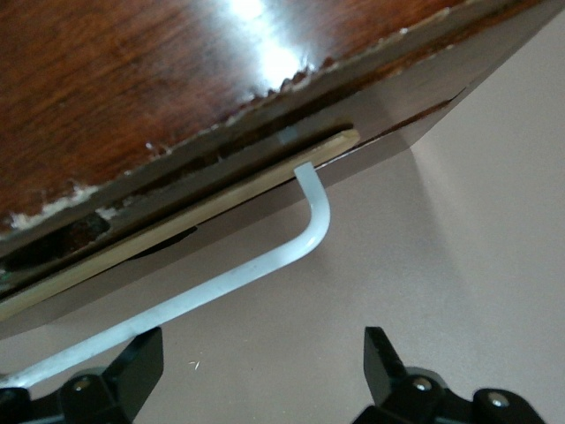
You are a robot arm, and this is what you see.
Q: How big is the sideways gap from the hand to the drawer at x=177, y=225, and which way (centimeters)?
A: Roughly 3.0 cm left.
Q: In the gripper's own coordinates, how far up or down is the drawer at x=177, y=225 from its approach axis (centimeters)?
A: The drawer at x=177, y=225 is 6.1 cm up.
